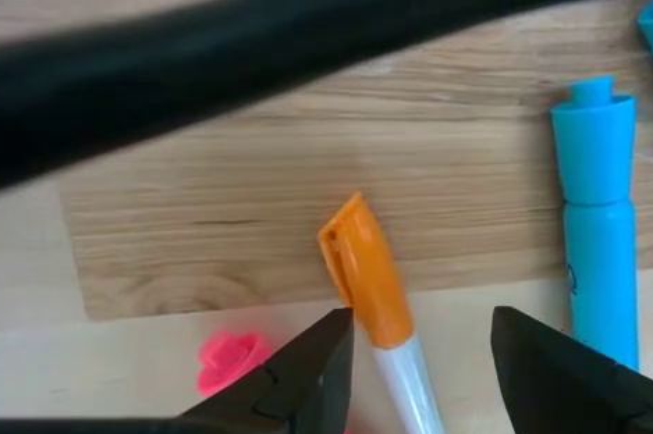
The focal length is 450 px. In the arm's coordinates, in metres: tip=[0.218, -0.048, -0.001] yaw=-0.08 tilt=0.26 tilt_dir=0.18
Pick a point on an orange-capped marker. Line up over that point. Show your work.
Orange-capped marker: pixel (357, 252)
Spot straight below the gripper: (417, 317)
Error right in the image ≈ -0.016 m
Error up in the image ≈ 0.020 m
Image right, in the arm's axes = (cos(yaw), sin(yaw)) = (cos(-0.08), sin(-0.08)) = (0.997, -0.080)
Image up, in the arm's axes = (-sin(yaw), cos(yaw)) = (0.080, 0.997)
Move = error right × image right + error up × image up = -0.016 × (0.997, -0.080) + 0.020 × (0.080, 0.997) = (-0.014, 0.021) m
Target = tip + move = (0.218, -0.048) + (-0.014, 0.021) = (0.204, -0.027) m
Length of the move = √((-0.014)² + 0.021²) = 0.025 m
Lined up before moving (within 0.02 m)? 0.025 ≥ 0.02, so no
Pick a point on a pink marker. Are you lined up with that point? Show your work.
Pink marker: pixel (233, 352)
Spot straight below the gripper: (417, 317)
Error right in the image ≈ -0.047 m
Error up in the image ≈ -0.007 m
Image right, in the arm's axes = (cos(yaw), sin(yaw)) = (cos(-0.08), sin(-0.08)) = (0.997, -0.080)
Image up, in the arm's axes = (-sin(yaw), cos(yaw)) = (0.080, 0.997)
Move = error right × image right + error up × image up = -0.047 × (0.997, -0.080) + (-0.007) × (0.080, 0.997) = (-0.047, -0.003) m
Target = tip + move = (0.218, -0.048) + (-0.047, -0.003) = (0.171, -0.051) m
Length of the move = √((-0.047)² + (-0.003)²) = 0.047 m
Lined up (within 0.02 m)? 0.047 ≥ 0.02, so no
